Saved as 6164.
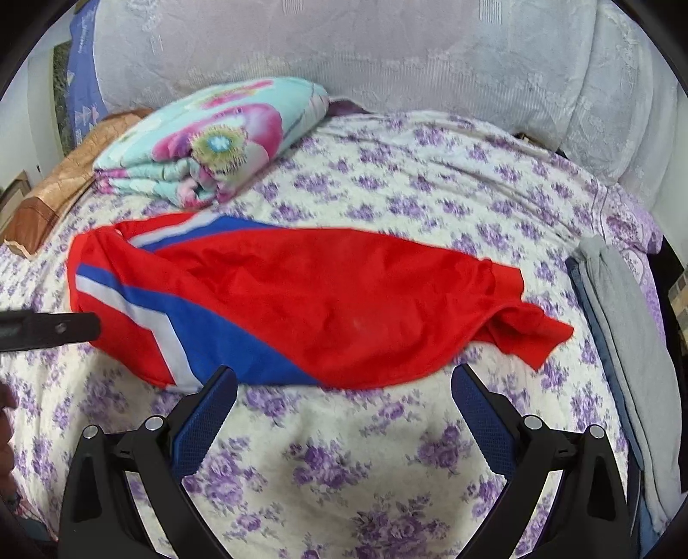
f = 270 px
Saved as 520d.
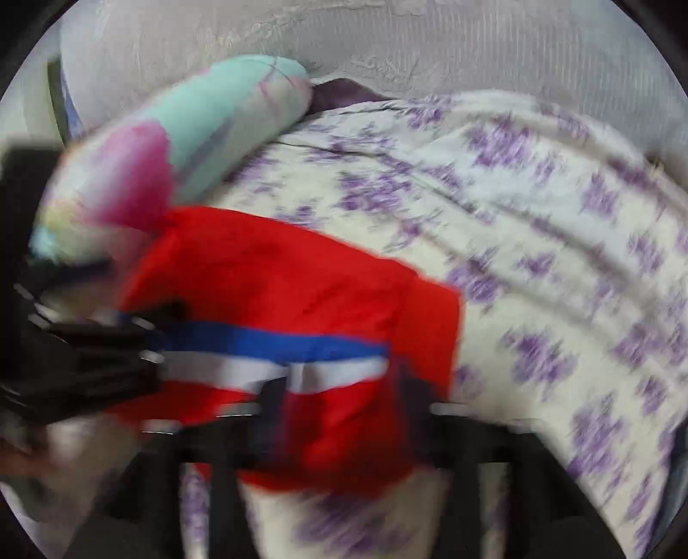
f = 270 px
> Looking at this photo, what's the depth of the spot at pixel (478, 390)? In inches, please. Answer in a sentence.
From the look of it, the spot at pixel (478, 390) is 5.4 in from the camera.
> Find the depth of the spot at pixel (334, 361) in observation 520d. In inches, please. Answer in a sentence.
The distance from the camera to the spot at pixel (334, 361) in observation 520d is 5.0 in.
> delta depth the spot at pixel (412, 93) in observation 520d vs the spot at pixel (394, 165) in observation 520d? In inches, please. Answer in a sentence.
The additional distance from the camera to the spot at pixel (412, 93) in observation 520d, beyond the spot at pixel (394, 165) in observation 520d, is 1.5 in.
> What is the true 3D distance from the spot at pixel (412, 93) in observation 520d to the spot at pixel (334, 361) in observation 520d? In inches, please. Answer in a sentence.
The spot at pixel (412, 93) in observation 520d and the spot at pixel (334, 361) in observation 520d sit about 13.2 in from each other.
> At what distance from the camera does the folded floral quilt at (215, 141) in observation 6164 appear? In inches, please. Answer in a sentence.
Measured from the camera, the folded floral quilt at (215, 141) in observation 6164 is 11.8 in away.
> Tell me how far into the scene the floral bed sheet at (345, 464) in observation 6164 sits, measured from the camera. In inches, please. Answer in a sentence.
The camera is separated from the floral bed sheet at (345, 464) in observation 6164 by 7.3 in.
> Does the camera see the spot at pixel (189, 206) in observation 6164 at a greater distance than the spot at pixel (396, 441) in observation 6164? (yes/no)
yes
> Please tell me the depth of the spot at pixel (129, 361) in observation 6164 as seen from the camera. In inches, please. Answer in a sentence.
Relative to the camera, the spot at pixel (129, 361) in observation 6164 sits at a depth of 7.5 in.
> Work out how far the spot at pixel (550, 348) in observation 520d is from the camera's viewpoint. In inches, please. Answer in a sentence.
The distance from the camera to the spot at pixel (550, 348) in observation 520d comes out to 5.6 in.
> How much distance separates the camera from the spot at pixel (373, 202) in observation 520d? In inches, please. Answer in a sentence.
In camera coordinates, the spot at pixel (373, 202) in observation 520d has a depth of 8.5 in.
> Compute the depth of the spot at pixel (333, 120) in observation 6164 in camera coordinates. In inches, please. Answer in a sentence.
Along the camera's viewing axis, the spot at pixel (333, 120) in observation 6164 is 22.5 in out.
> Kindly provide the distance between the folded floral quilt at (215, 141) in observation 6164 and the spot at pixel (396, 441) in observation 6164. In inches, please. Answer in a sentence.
Measured in 3D, the distance from the folded floral quilt at (215, 141) in observation 6164 to the spot at pixel (396, 441) in observation 6164 is 16.8 in.
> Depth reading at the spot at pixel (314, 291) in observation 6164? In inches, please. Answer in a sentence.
The distance from the camera to the spot at pixel (314, 291) in observation 6164 comes out to 10.5 in.
